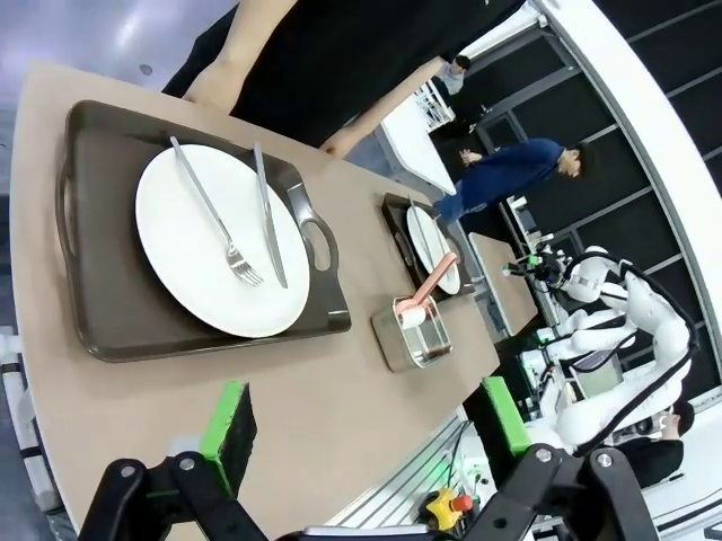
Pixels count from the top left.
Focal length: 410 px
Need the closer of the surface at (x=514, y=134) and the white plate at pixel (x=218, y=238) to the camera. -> The white plate at pixel (x=218, y=238).
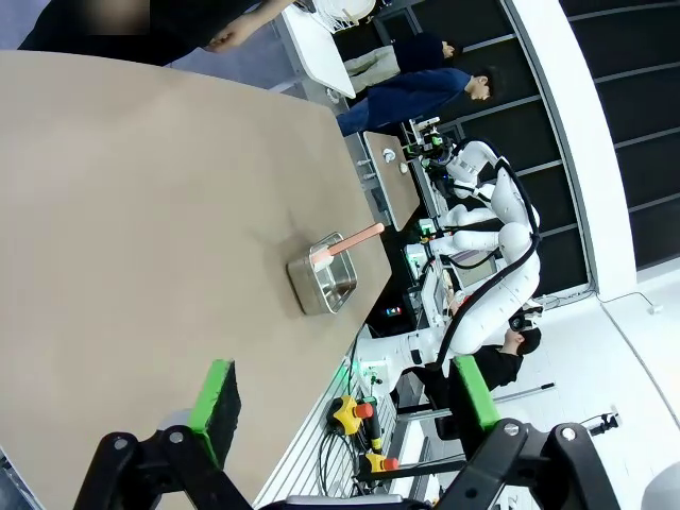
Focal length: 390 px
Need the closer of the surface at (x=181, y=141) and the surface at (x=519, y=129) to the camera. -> The surface at (x=181, y=141).
